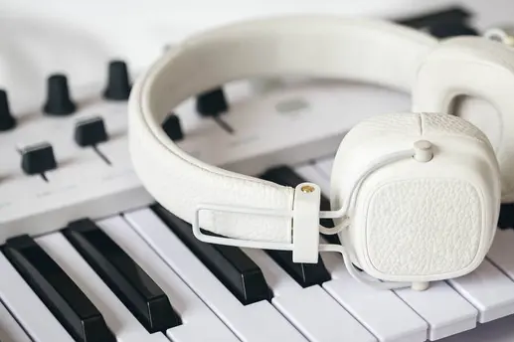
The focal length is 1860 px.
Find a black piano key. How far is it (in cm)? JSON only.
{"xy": [221, 260], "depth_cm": 82.7}
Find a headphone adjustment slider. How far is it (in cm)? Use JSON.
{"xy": [306, 223], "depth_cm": 77.1}
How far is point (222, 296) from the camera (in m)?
0.811
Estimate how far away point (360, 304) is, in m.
0.800
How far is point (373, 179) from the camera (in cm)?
76.2
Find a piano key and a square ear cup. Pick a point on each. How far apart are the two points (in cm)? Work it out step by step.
Piano key: pixel (363, 296), depth ~ 80.5 cm
Square ear cup: pixel (418, 197), depth ~ 76.3 cm
Difference across the image ~ 4.8 cm
Depth difference = 80.5 - 76.3 = 4.2 cm
Distance = sqrt(difference across the image**2 + depth difference**2) = sqrt(4.8**2 + 4.2**2) = 6.4 cm
